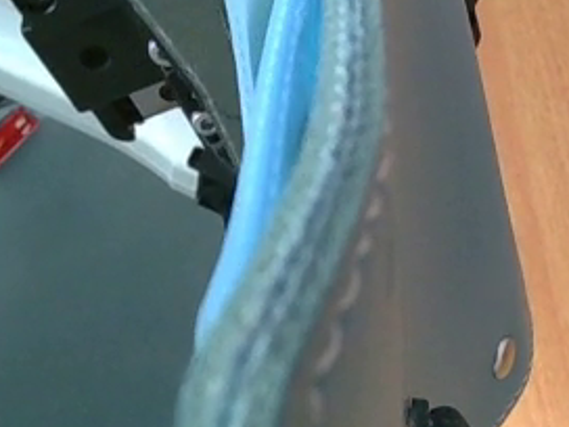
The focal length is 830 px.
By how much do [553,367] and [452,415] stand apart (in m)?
0.41

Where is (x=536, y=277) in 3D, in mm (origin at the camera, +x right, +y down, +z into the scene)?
(155, 39, 495)

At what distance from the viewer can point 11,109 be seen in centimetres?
89.7

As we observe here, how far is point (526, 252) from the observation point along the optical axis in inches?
19.94

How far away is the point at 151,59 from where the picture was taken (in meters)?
0.19

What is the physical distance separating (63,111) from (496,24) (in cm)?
32.9

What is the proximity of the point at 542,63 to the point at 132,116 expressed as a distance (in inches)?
17.05

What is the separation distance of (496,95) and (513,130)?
0.121ft

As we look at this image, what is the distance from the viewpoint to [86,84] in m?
0.19

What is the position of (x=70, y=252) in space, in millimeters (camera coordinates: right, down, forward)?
(-182, 32, 733)

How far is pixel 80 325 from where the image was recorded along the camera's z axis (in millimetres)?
680

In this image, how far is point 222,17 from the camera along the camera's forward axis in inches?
5.48

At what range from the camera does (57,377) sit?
66.6cm

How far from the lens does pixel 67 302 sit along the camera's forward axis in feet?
2.31

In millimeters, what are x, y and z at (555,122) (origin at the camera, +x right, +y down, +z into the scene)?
(184, -62, 542)

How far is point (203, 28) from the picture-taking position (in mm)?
140
